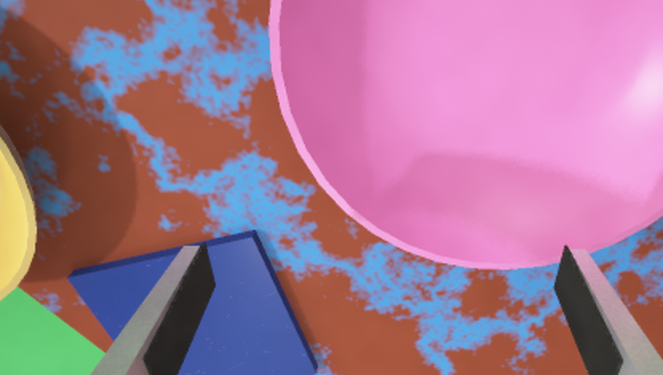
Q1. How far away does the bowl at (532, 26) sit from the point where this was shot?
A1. Approx. 17.8 cm

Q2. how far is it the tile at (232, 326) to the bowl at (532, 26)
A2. Approx. 19.7 cm

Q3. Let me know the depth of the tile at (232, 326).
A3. Approx. 25.9 cm

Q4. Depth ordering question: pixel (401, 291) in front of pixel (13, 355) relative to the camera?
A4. Yes

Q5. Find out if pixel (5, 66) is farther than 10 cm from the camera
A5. Yes

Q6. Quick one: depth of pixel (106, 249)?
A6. Approx. 25.1 cm

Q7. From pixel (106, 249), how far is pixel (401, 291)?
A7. Approx. 14.3 cm

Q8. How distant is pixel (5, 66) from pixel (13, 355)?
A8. Approx. 16.7 cm

